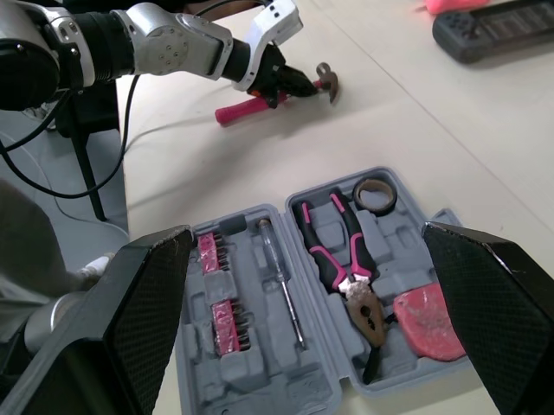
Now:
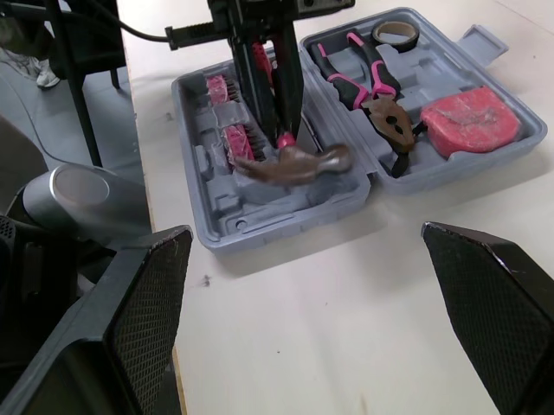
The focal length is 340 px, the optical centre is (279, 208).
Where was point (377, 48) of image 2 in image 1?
[357, 215]
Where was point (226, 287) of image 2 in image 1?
out of view
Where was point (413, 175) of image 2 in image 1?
[382, 382]
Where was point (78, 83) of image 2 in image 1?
[81, 142]
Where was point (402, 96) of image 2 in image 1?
[378, 274]
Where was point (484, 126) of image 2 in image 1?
[448, 331]
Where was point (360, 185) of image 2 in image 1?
[333, 393]
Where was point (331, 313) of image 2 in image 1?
out of view
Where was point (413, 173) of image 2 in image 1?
[382, 378]
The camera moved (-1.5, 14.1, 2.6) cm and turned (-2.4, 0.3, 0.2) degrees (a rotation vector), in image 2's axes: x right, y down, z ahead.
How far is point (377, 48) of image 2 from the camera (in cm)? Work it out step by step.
Match in image 1: (357, 215)
Lens distortion: small
Without the rotation = (357, 215) rotated by (2.4, -0.3, -0.2) degrees = (355, 200)
Parallax in y = 200 − 48 = 152 px
Pixels from centre = 200 − 208 = -8 px
Depth = (focal length × move down − pixels from centre × move ahead) ÷ parallax = (340 × 14.1 − (-8) × 2.6) ÷ 152 = (4794 − (-20.8)) ÷ 152 = 4814.8 ÷ 152 = 31.7 cm
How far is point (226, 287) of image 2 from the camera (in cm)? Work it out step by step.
Match in image 1: out of view, so can't triangulate
Depth by eye ≈ 22.1 cm
